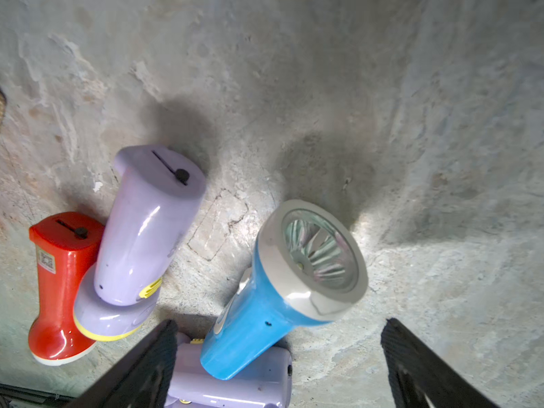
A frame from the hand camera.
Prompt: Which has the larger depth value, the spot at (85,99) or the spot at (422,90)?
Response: The spot at (85,99)

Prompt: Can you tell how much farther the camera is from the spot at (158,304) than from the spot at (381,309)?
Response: Approximately 5.6 centimetres

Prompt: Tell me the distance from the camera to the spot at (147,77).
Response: Approximately 11.0 centimetres

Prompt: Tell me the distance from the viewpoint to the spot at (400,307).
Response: Approximately 13.0 centimetres

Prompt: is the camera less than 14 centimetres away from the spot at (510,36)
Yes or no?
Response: Yes

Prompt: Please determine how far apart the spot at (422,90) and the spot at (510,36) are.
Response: Approximately 2.8 centimetres

